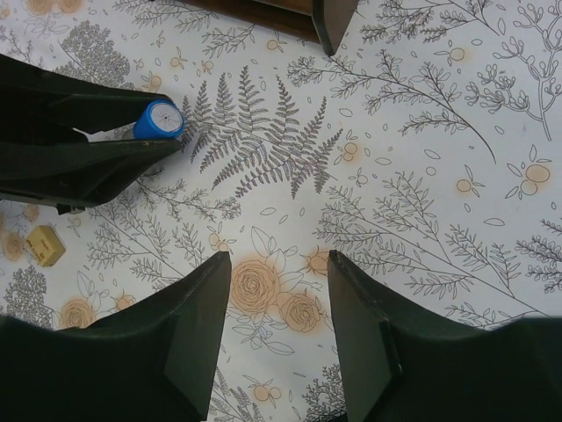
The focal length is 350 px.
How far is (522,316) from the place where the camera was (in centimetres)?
20.8

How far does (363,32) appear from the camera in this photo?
0.822ft

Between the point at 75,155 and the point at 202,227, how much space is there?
0.104m

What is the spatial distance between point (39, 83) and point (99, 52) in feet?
0.461

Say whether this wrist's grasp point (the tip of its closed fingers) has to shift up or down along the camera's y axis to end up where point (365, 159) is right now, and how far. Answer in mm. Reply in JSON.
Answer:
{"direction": "up", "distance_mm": 58}

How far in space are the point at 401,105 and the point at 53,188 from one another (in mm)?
236

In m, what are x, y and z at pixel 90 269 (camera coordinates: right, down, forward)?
(-0.170, 0.049, 0.305)

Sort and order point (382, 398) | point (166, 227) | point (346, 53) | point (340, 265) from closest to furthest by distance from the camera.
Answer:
point (382, 398), point (340, 265), point (346, 53), point (166, 227)

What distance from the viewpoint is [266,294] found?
0.256m

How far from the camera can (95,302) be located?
0.300 m

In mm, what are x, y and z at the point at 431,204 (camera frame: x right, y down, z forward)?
(100, -7, 229)

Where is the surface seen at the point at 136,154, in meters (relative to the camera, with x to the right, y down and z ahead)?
(-0.096, -0.040, 0.227)

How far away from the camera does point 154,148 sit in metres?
0.230

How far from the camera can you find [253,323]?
0.257 meters

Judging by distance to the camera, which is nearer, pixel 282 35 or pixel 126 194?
pixel 282 35

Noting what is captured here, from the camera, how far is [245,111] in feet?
0.896

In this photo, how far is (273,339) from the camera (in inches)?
9.92

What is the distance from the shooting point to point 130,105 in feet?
0.787

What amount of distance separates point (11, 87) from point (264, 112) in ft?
0.523

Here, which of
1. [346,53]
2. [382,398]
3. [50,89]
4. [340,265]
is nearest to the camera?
[382,398]

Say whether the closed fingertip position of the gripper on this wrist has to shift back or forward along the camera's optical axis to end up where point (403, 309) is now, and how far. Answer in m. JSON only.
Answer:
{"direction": "back", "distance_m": 0.066}

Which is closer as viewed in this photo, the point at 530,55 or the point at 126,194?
the point at 530,55

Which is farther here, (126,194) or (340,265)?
(126,194)

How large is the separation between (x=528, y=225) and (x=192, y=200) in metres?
0.236

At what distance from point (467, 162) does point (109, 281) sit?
0.971ft

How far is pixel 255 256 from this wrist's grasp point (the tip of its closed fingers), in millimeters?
114

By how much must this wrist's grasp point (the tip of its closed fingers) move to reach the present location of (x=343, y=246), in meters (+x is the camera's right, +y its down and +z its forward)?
(0.045, 0.003, 0.094)
